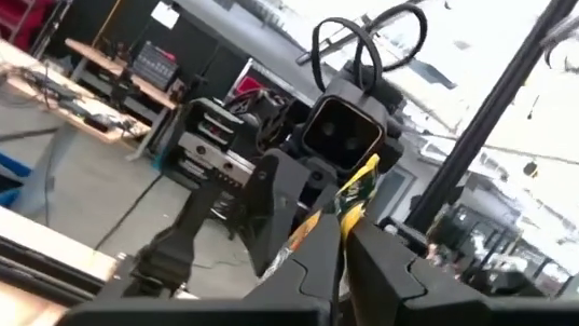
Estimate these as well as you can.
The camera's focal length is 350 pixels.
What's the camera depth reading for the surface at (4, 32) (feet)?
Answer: 12.8 feet
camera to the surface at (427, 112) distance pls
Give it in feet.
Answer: 15.2 feet
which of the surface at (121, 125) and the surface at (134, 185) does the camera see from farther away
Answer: the surface at (134, 185)
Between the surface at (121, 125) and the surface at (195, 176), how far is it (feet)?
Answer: 6.6 feet
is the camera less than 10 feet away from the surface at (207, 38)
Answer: no
